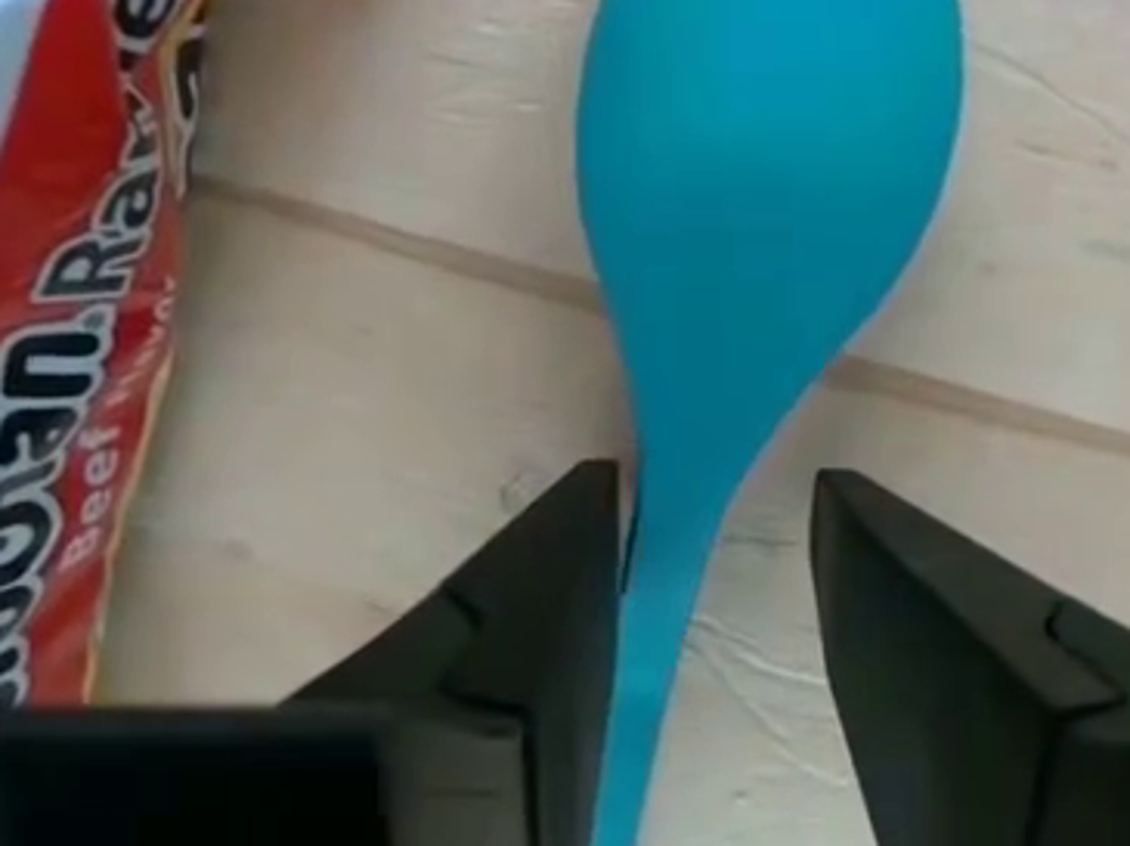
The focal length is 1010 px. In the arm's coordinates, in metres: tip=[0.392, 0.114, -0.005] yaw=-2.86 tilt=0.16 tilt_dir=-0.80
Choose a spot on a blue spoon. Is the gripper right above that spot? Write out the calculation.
Blue spoon: pixel (756, 116)
Where the gripper would land: (721, 502)
Error right in the image: about 0.002 m
Error up in the image: about 0.041 m
Image right, in the arm's axes = (cos(yaw), sin(yaw)) = (cos(-2.86), sin(-2.86)) = (-0.961, -0.278)
Image up, in the arm's axes = (-sin(yaw), cos(yaw)) = (0.278, -0.961)
Move = error right * image right + error up * image up = 0.002 * (-0.961, -0.278) + 0.041 * (0.278, -0.961) = (0.009, -0.040) m
Target = tip + move = (0.392, 0.114) + (0.009, -0.040) = (0.401, 0.074) m
Distance to move = sqrt(0.009^2 + (-0.040)^2) = 0.041 m
Lined up (within 0.02 m)? 0.041 >= 0.02, so no
